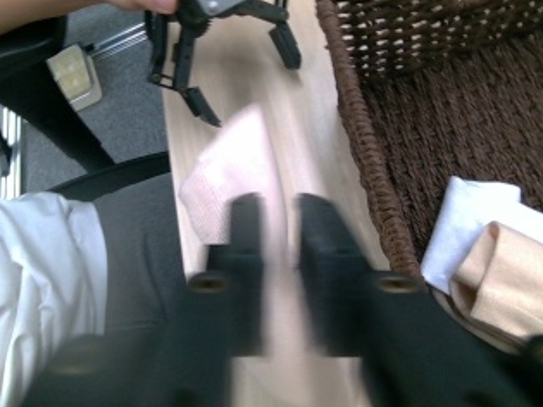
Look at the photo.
- The surface at (486, 118) is how far from the camera (meters)?
- Approx. 0.300 metres.
- What distance is the surface at (56, 304) from the camera at (meters)?
- Approx. 0.333 metres.
- I'd like the distance from the camera to the surface at (531, 276). [meters]
- Approx. 0.221 metres.
- What's the camera depth reading for the surface at (59, 43) (meters)?
- Approx. 0.382 metres.
- The surface at (83, 223) and the surface at (316, 259): which of them is farther from the lens?
- The surface at (83, 223).
- How far is the surface at (461, 128) from where the picture was taken (meters)?
- Approx. 0.302 metres.
